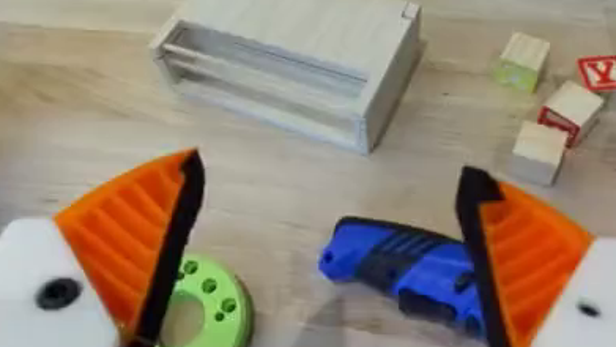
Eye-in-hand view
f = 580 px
Which one's nearer, point column 208, row 44 or point column 383, row 234?
point column 383, row 234

Checking: how far is point column 560, row 190 from my camera right now?
15.7 inches

Looking at this photo, what's the depth of point column 596, row 134?
16.3 inches

What's the 3D distance point column 383, row 234 to point column 334, row 186?
2.9 inches

For the log: distance between point column 208, row 44 and point column 378, row 190?
7.1 inches

What's the straight distance from point column 560, row 190 over to point column 596, row 134?
2.2 inches

